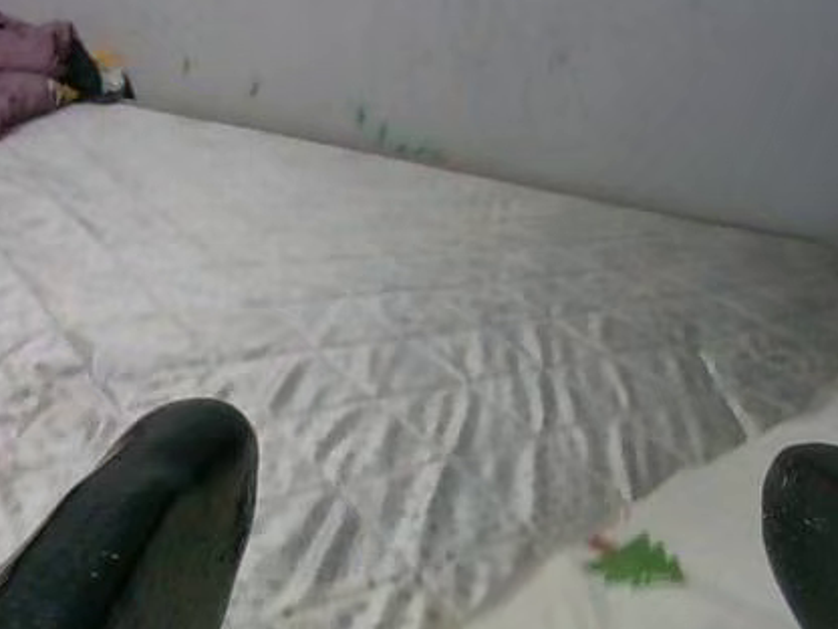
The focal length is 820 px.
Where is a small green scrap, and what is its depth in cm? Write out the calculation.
Pixel: (633, 565)
Edge pixels: (588, 567), (674, 555)
Size in the image = sqrt((674 - 588)**2 + (567 - 555)**2) = 87 px
Actual size ~ 3.8 cm
Distance from the camera = focal length * actual size / size in the image = 820 * 3.8 / 87 = 35.8 cm
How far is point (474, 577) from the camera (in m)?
0.51
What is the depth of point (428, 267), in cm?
96.0
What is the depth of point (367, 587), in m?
0.49
